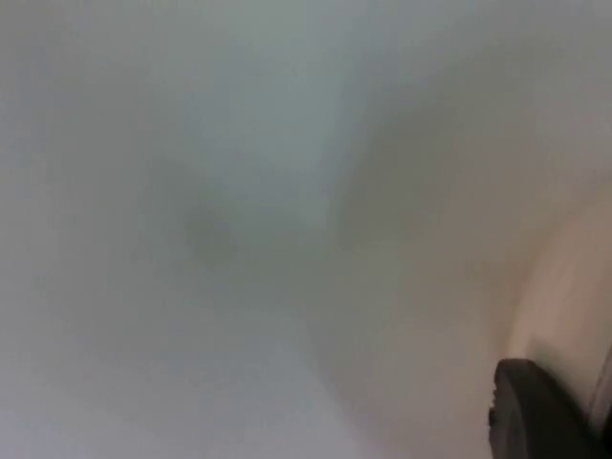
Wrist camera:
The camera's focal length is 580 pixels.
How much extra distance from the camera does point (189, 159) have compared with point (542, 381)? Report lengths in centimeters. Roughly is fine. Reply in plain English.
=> Point (189, 159) is 3 centimetres farther back.
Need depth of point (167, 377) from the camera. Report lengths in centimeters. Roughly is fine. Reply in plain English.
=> That's 14 centimetres.
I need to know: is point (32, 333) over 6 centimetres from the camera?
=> Yes
